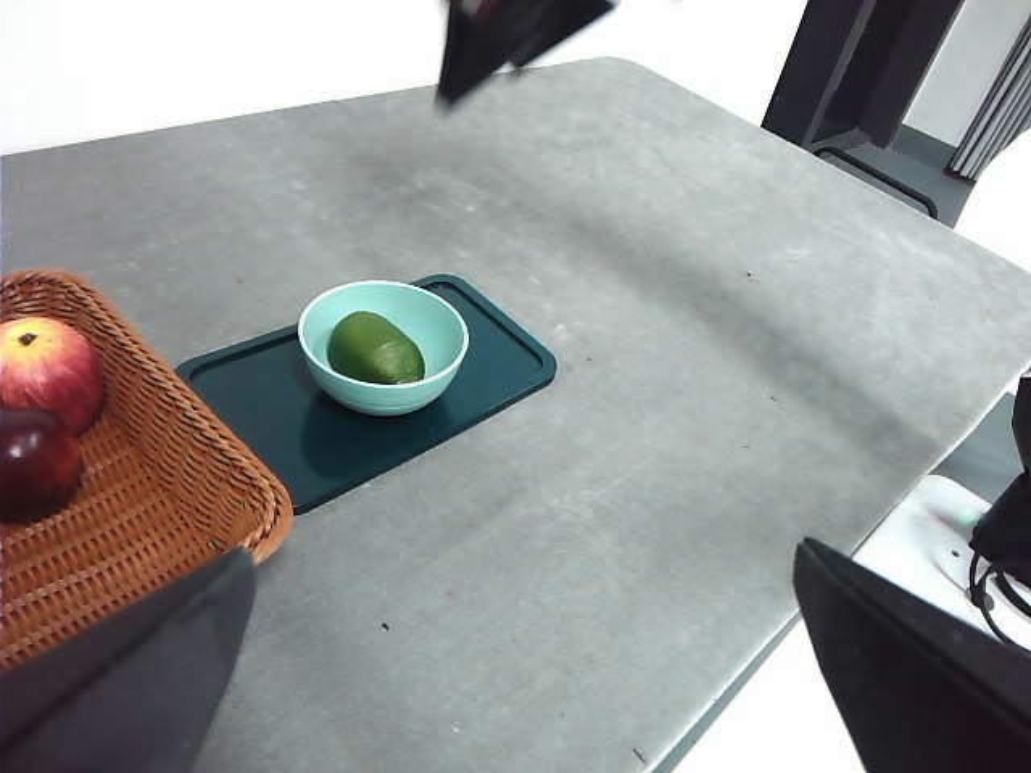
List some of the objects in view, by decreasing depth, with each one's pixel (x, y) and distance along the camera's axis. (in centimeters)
1. light green bowl: [440, 332], 57.5 cm
2. dark green tray: [263, 387], 55.5 cm
3. green avocado: [364, 345], 53.6 cm
4. brown wicker basket: [166, 488], 46.2 cm
5. red apple: [47, 364], 43.7 cm
6. red apple: [39, 453], 40.4 cm

